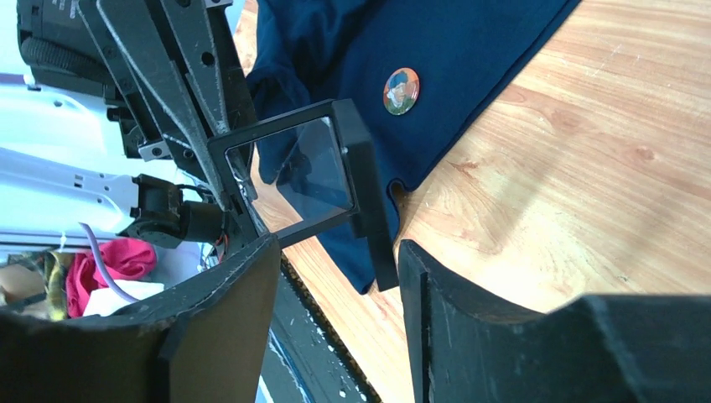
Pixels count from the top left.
The spot at pixel (511, 189) closer than the spot at pixel (51, 208)? True or false?
True.
Depth reading at the spot at pixel (563, 29)?
243 mm.
what depth is the spot at pixel (606, 92) at
218 mm.
